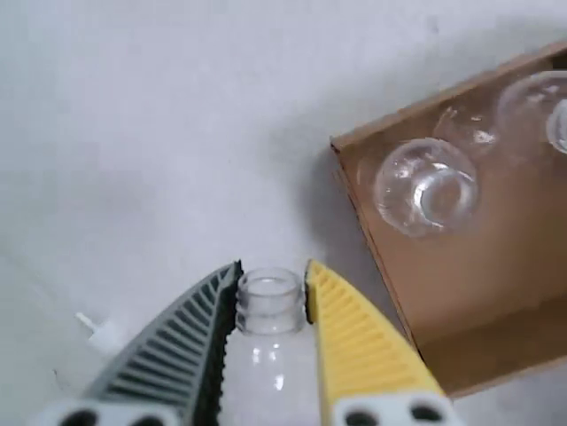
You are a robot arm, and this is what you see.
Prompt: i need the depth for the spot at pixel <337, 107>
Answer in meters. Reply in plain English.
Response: The camera's distance to the spot at pixel <337, 107> comes out to 0.233 meters.

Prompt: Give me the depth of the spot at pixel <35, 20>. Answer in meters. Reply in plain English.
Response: The distance between the lens and the spot at pixel <35, 20> is 0.241 meters.

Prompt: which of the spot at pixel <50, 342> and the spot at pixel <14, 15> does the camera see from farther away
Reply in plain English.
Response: Between the spot at pixel <50, 342> and the spot at pixel <14, 15>, the greater distance from the camera belongs to the spot at pixel <50, 342>.

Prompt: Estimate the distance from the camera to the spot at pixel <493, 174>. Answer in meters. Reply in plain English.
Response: The camera sees the spot at pixel <493, 174> at a depth of 0.236 meters.

